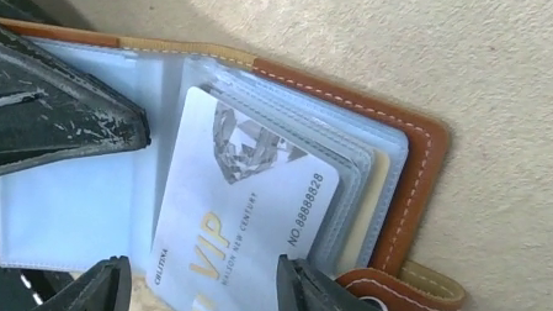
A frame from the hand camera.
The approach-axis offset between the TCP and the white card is 1.8 cm.
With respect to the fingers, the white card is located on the right.
